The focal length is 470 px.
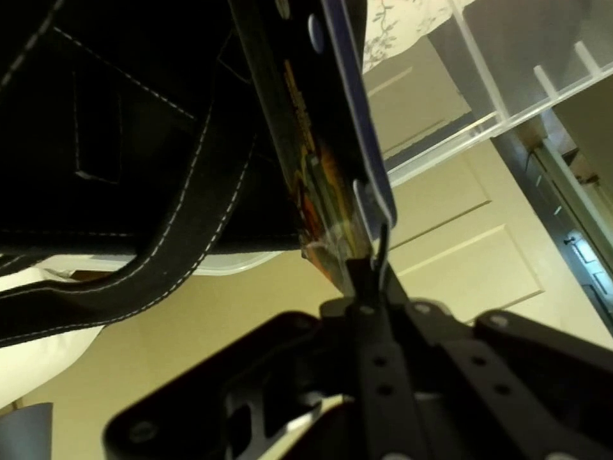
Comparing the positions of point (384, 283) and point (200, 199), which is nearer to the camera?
point (384, 283)

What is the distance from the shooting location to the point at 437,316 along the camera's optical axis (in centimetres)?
12.7

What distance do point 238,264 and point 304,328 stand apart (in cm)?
33.6

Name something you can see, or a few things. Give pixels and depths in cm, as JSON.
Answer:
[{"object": "handle", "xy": [168, 265], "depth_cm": 21.5}]

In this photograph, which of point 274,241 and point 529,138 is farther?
point 529,138

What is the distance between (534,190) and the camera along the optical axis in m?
4.04

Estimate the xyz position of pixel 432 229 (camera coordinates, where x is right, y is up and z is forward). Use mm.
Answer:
(437, 3, 1655)

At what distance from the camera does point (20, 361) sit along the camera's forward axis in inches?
28.31

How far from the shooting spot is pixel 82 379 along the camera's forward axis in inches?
66.20

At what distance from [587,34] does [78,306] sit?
1.261 feet

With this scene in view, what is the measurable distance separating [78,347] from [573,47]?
0.88 m

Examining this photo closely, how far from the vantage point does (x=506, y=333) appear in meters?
0.12

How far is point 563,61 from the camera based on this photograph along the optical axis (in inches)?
13.88

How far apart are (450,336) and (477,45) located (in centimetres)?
33.1

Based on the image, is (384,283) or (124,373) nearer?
(384,283)

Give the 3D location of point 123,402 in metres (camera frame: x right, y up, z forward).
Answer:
(-0.708, -0.669, 1.780)

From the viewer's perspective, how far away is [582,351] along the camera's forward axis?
4.34 inches

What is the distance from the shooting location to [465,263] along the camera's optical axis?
1.61 meters
